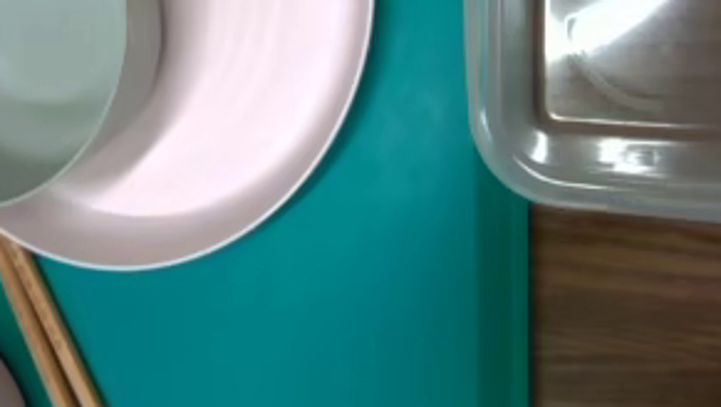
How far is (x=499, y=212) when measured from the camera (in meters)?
0.262

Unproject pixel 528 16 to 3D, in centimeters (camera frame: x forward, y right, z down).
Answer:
(25.5, 5.2, -5.9)

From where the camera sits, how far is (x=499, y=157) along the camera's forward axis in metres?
0.169

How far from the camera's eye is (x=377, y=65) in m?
0.270

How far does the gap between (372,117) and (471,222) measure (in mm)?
48

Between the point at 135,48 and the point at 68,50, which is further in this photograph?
the point at 68,50

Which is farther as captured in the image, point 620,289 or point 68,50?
point 68,50

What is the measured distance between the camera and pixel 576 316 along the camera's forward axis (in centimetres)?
26.9

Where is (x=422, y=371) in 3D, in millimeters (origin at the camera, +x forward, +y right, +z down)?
(280, 20, 57)

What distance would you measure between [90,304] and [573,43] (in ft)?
0.649

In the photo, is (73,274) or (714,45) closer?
(714,45)

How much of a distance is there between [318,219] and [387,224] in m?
0.024

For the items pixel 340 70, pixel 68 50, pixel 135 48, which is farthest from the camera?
pixel 68 50

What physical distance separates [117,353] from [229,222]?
0.076 m

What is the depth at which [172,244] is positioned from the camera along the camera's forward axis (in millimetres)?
278

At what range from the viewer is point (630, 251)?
0.863 ft

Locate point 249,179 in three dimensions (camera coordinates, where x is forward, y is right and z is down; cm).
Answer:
(27.8, -3.9, -0.8)

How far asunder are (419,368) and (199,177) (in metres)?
0.101

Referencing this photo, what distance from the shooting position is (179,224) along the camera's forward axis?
28.2cm

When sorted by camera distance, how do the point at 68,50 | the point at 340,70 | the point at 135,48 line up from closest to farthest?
the point at 135,48, the point at 340,70, the point at 68,50

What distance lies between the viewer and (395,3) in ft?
0.872

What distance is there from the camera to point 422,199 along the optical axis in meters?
0.272
